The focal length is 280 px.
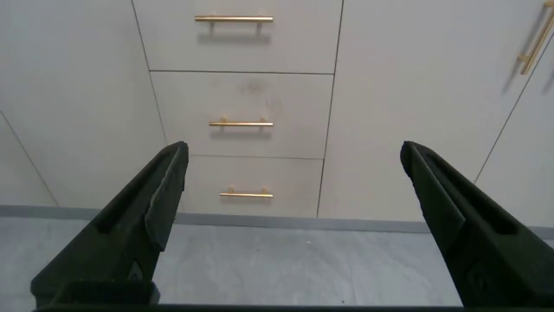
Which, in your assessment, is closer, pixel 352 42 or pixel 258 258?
pixel 352 42

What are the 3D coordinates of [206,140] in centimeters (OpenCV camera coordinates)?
(-18.3, -3.9, 74.4)

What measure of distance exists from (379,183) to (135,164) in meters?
0.711

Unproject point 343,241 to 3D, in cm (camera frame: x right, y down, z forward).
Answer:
(22.1, 28.1, 92.7)

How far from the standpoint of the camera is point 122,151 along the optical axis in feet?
2.538

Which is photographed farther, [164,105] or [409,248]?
[409,248]

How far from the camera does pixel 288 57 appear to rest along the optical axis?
2.019ft

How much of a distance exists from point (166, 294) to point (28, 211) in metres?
0.625

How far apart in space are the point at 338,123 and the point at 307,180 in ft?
0.669

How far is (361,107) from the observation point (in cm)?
69.0

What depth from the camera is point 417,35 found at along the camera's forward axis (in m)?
0.589

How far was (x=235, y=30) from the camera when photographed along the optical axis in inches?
22.81

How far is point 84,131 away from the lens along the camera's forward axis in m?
0.740

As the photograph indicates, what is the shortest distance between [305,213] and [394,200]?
28.2 centimetres

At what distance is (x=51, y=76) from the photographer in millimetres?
649

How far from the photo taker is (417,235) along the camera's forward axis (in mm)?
939

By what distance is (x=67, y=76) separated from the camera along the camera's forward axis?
0.647m

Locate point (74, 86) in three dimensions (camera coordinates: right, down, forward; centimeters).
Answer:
(-47.6, -16.4, 66.1)

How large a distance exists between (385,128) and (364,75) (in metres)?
0.161

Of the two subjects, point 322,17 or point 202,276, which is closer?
point 322,17

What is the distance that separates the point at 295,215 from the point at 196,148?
389 mm
